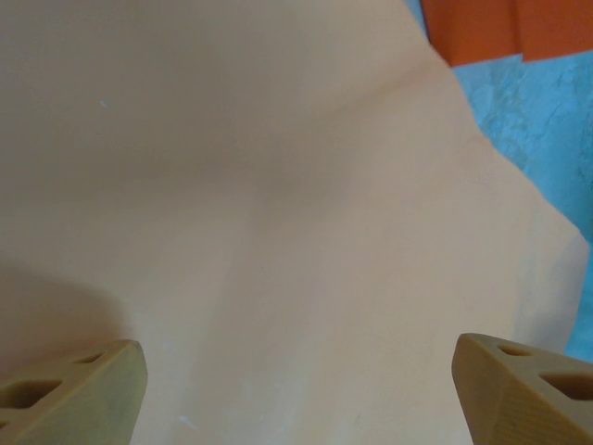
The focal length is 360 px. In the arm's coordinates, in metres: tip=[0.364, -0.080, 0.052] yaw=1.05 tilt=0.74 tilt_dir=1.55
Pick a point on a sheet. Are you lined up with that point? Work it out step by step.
Sheet: at (278, 213)
Going straight down, the gripper lands at: (229, 311)
Error right in the picture ≈ 0.019 m
Error up in the picture ≈ 0.032 m
Picture right, in the arm's axes = (cos(yaw), sin(yaw)) = (cos(1.05), sin(1.05)) = (0.498, 0.867)
Picture up, in the arm's axes = (-sin(yaw), cos(yaw)) = (-0.867, 0.498)
Move = error right · picture right + error up · picture up = 0.019 · (0.498, 0.867) + 0.032 · (-0.867, 0.498) = (-0.018, 0.032) m
Goal = tip + move = (0.364, -0.080) + (-0.018, 0.032) = (0.346, -0.048) m
Length of the move = √((-0.018)² + 0.032²) = 0.037 m
Lined up (within 0.02 m)? 0.037 ≥ 0.02, so no
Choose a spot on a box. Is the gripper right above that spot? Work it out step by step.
Box: at (482, 28)
Going straight down, the gripper lands at: (229, 311)
Error right in the picture ≈ 0.102 m
Error up in the picture ≈ 0.106 m
Picture right, in the arm's axes = (cos(yaw), sin(yaw)) = (cos(1.05), sin(1.05)) = (0.498, 0.867)
Picture up, in the arm's axes = (-sin(yaw), cos(yaw)) = (-0.867, 0.498)
Move = error right · picture right + error up · picture up = 0.102 · (0.498, 0.867) + 0.106 · (-0.867, 0.498) = (-0.041, 0.141) m
Goal = tip + move = (0.364, -0.080) + (-0.041, 0.141) = (0.323, 0.061) m
Length of the move = √((-0.041)² + 0.141²) = 0.147 m
Lined up (within 0.02 m)? 0.147 ≥ 0.02, so no
